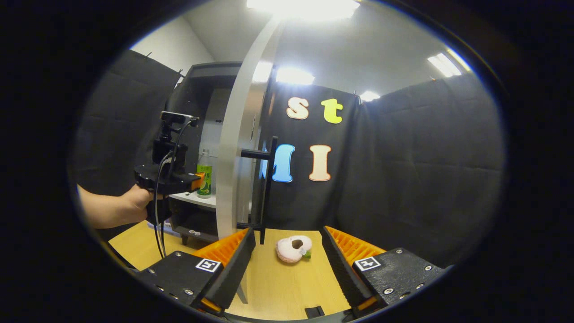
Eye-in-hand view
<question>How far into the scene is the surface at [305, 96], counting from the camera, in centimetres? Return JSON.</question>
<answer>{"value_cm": 113.1}</answer>
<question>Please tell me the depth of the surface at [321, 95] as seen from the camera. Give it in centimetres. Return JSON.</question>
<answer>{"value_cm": 116.0}</answer>
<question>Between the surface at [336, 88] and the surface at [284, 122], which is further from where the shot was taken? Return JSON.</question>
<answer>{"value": "surface at [336, 88]"}</answer>
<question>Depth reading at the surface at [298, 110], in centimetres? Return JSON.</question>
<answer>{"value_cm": 109.4}</answer>
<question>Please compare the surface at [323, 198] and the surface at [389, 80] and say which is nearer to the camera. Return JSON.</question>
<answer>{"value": "surface at [323, 198]"}</answer>
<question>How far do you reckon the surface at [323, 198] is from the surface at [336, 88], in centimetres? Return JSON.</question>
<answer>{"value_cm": 127.8}</answer>
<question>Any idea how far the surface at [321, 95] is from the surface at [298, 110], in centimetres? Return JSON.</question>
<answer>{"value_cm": 32.6}</answer>
